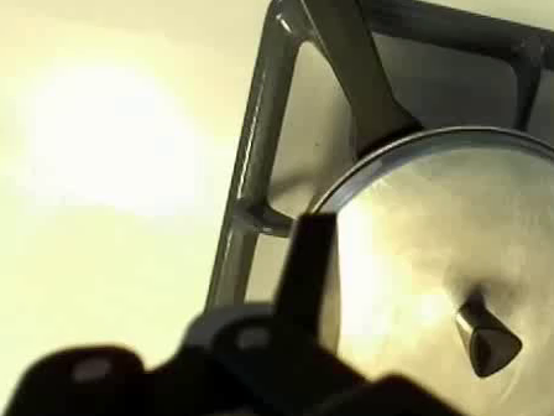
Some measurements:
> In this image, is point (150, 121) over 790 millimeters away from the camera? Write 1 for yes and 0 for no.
0
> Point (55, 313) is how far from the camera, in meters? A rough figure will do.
about 0.48 meters
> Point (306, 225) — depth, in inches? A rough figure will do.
about 6 inches
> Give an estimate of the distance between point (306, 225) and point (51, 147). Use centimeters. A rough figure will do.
about 32 centimeters
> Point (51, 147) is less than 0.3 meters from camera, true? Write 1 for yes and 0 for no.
0
